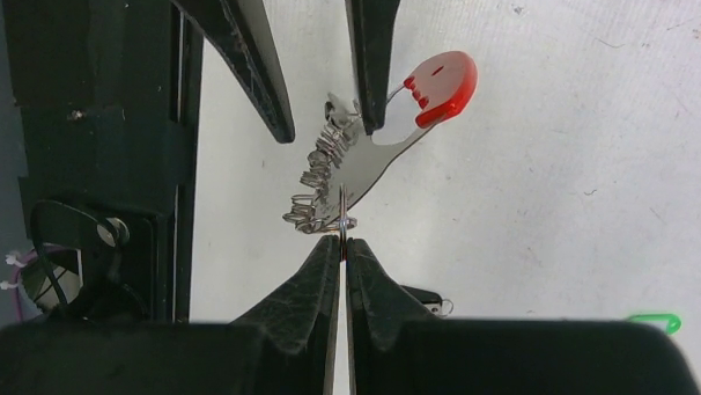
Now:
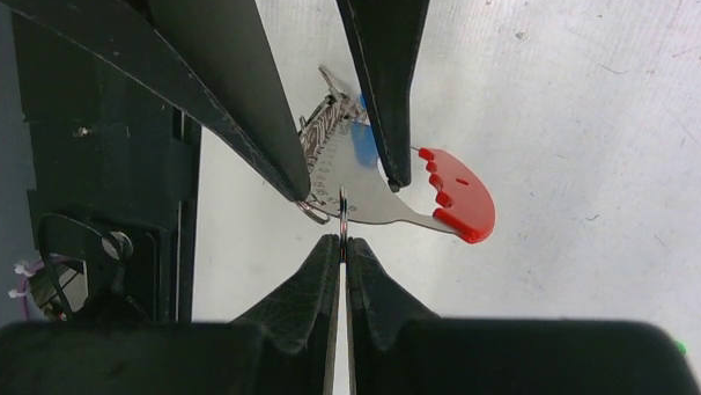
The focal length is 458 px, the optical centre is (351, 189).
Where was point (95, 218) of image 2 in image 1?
[90, 204]
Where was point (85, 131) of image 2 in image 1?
[79, 114]
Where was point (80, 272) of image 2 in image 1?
[74, 262]
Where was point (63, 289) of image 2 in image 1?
[57, 279]
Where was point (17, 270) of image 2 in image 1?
[9, 261]
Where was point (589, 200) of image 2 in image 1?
[587, 175]
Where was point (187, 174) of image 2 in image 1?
[185, 157]
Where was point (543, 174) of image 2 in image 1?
[541, 149]
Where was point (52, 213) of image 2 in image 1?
[45, 200]
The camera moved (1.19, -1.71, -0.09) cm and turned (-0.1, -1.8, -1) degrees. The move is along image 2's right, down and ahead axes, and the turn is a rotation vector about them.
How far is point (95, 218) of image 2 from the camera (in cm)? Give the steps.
Same point in image 1: (90, 204)
Lens distortion: small
Corrected for the turn = (90, 204) rotated by (0.1, 1.8, 1) degrees = (109, 199)
Disparity in y = 199 - 218 = -19 px
Pixels from centre = 199 - 189 = 10 px
Depth = (focal length * move down - pixels from centre * move ahead) / disparity = (458 * (-1.71) - 10 * (-0.09)) / (-19) = (-783.18 - (-0.9)) / (-19) = -782.28 / (-19) = 41.2 cm
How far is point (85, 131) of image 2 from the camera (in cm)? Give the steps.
Same point in image 1: (79, 114)
Lens distortion: small
Corrected for the turn = (79, 114) rotated by (0.1, 1.8, 1) degrees = (99, 110)
Disparity in y = 110 - 131 = -21 px
Pixels from centre = 110 - 189 = -79 px
Depth = (focal length * move down - pixels from centre * move ahead) / disparity = (458 * (-1.71) - (-79) * (-0.09)) / (-21) = (-783.18 - 7.11) / (-21) = -790.29 / (-21) = 37.6 cm
